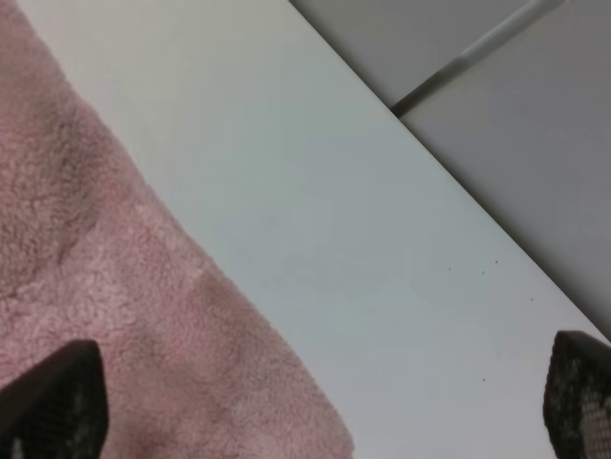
pixel (340, 229) or pixel (577, 342) nearer camera: pixel (577, 342)
farthest of pixel (65, 165) and pixel (570, 426): pixel (65, 165)
farther one between pixel (415, 387) and pixel (114, 211): pixel (415, 387)
